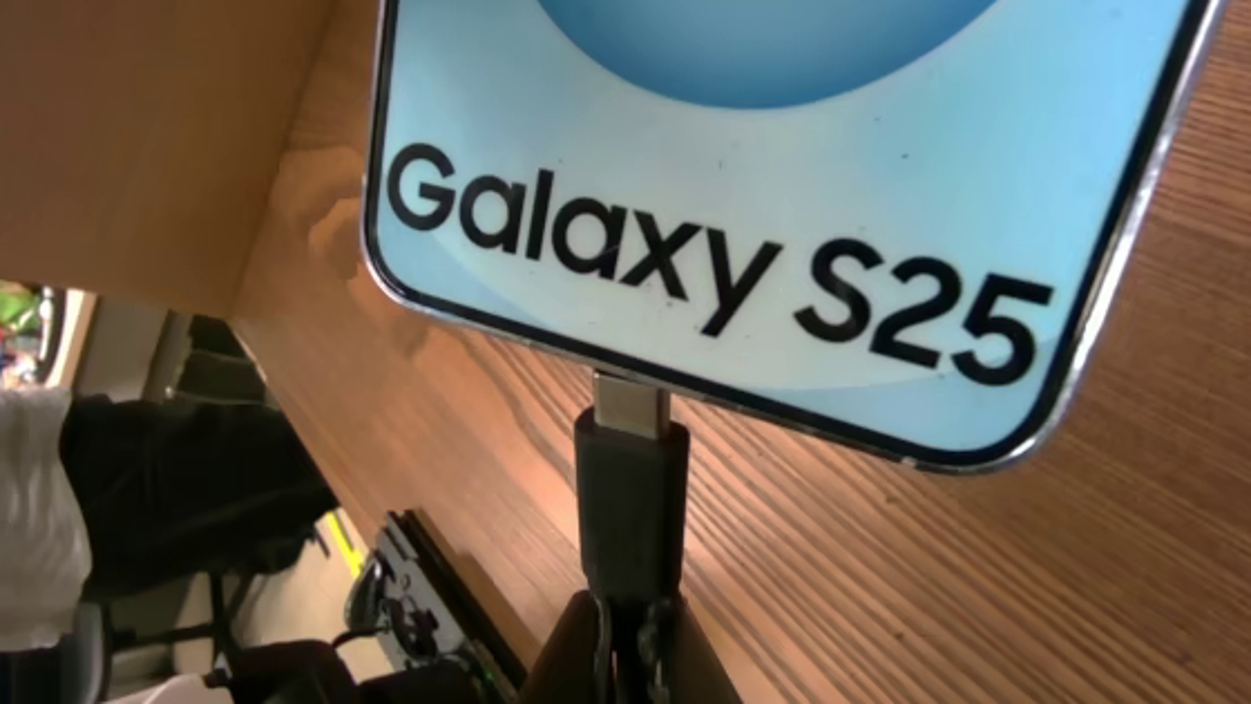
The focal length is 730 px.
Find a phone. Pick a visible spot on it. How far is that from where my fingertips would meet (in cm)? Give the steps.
Where the fingertips would meet: at (627, 624), depth ≈ 9.5 cm
Phone: at (762, 177), depth ≈ 6.1 cm
Ahead = object depth − fingertip depth = 6.1 − 9.5 = -3.4 cm
Right of the fingertips ≈ 1.1 cm
Down from the fingertips ≈ -5.0 cm
Total distance = √(ahead² + right² + down²) = √((-3.4)² + 1.1² + (-5.0)²) = 6.1 cm
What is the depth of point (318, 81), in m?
0.663
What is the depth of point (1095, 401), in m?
0.252
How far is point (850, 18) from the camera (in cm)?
5.7
